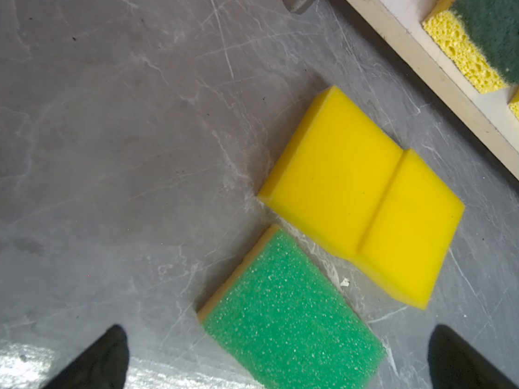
Query: The arm sets a ruler down so it separates the plain yellow foam sponge block at pixel column 360, row 194 from the green sponge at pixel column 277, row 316. Which side of the ruler is the plain yellow foam sponge block at pixel column 360, row 194 on in the image, left or right?
Result: Right
Query: If the photo were flipped upside down, which of the plain yellow foam sponge block at pixel column 360, row 194 or the green sponge would end up nearer the top edge?
Result: The green sponge
Query: To shift a digital zoom from framing the plain yellow foam sponge block at pixel column 360, row 194 to framing the green sponge, which horizontal direction must the view pan in the image, right or left?
Result: Left
